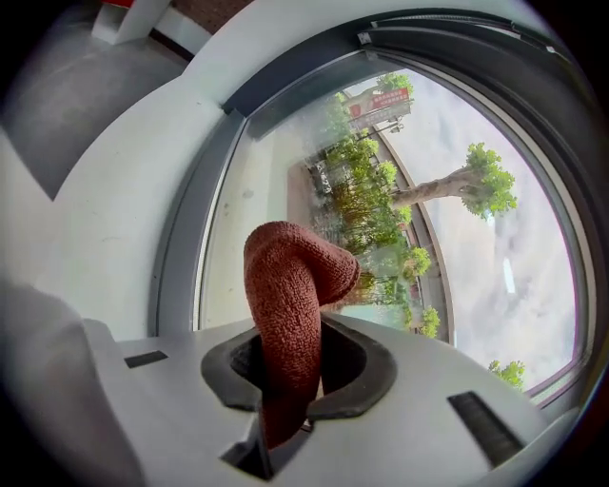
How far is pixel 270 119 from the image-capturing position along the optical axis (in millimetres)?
550

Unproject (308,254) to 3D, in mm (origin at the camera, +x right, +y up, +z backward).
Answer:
(3, -8, -80)

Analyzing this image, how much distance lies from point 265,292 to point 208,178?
40.8cm

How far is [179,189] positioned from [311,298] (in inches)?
17.40

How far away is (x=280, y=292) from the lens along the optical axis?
0.230ft

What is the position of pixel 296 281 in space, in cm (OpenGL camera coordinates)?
(-0.4, -2.2, -7.4)

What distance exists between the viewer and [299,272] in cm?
7.6

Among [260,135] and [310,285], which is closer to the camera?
[310,285]

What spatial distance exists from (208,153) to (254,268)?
18.28 inches

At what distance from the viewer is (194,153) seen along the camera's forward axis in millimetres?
349

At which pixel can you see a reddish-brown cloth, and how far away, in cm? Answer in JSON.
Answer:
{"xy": [295, 305], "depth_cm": 7.0}

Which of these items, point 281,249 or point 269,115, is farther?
point 269,115

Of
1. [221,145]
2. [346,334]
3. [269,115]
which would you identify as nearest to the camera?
[346,334]

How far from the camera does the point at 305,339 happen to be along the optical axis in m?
0.067

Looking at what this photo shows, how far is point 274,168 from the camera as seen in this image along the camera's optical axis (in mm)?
792

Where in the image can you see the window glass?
[429,189]

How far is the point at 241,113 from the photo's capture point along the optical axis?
0.487 meters

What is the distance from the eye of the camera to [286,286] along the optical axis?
0.072 metres

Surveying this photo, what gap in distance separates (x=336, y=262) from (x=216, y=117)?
726 millimetres
